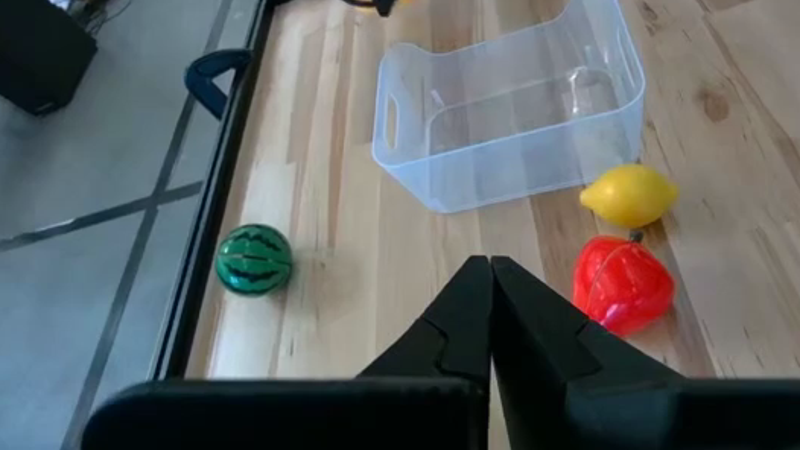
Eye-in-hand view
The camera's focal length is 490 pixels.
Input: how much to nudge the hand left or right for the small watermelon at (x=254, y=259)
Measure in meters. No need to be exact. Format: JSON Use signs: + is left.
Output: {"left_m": 0.17}
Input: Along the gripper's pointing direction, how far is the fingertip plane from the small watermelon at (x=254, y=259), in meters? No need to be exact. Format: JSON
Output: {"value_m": 0.26}
